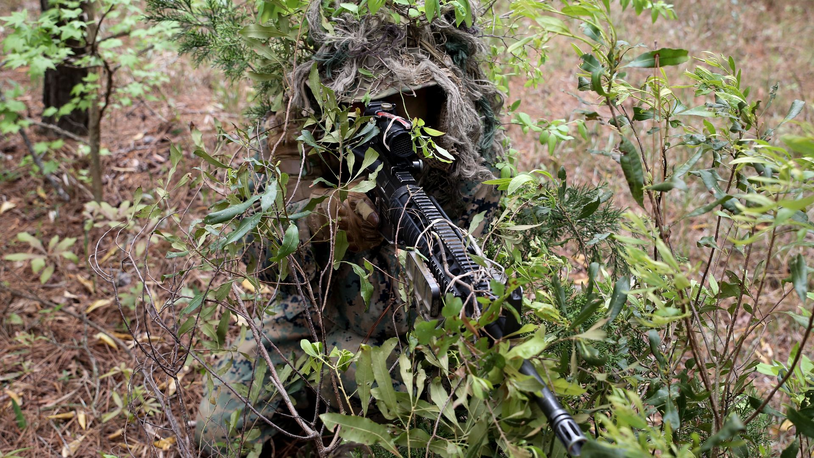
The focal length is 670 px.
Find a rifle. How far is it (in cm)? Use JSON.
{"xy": [441, 249], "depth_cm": 93.3}
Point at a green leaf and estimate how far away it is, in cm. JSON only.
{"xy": [360, 430], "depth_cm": 83.9}
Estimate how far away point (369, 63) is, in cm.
122.7
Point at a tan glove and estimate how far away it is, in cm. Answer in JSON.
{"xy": [346, 219], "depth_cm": 123.3}
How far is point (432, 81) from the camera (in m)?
1.20
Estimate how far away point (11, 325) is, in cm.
174.0
